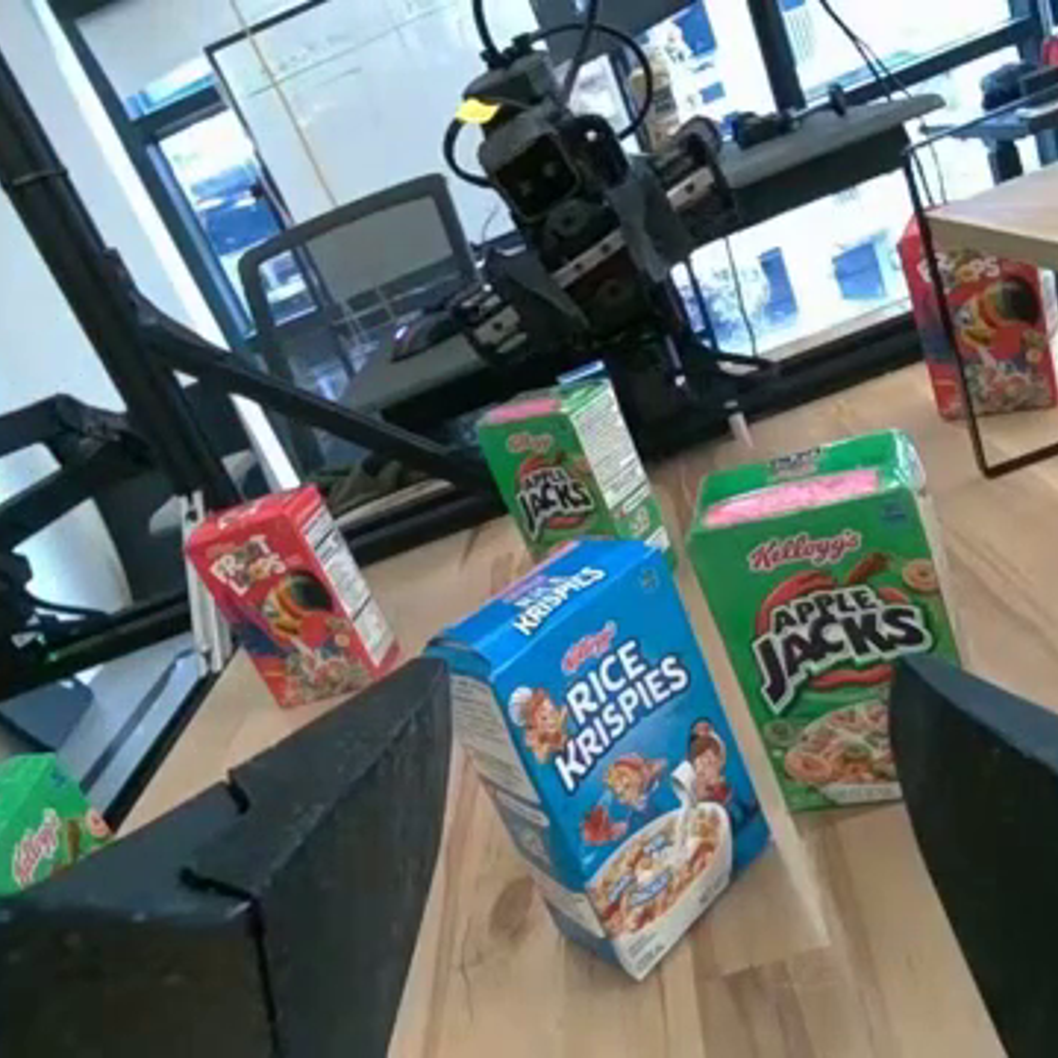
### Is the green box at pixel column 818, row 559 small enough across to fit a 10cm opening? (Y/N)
Y

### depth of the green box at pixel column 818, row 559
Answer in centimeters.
29.4cm

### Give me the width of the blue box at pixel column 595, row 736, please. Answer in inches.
3.1in

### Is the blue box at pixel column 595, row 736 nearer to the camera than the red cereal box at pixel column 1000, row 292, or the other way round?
The blue box

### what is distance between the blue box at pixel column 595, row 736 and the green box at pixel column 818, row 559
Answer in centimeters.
8.7cm

